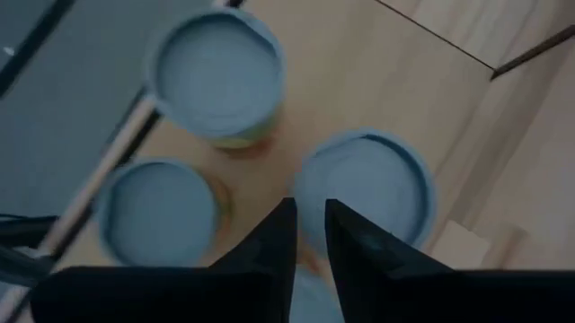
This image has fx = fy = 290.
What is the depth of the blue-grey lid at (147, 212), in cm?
15.7
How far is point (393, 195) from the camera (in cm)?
12.7
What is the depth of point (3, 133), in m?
1.124
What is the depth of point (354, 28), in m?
0.228
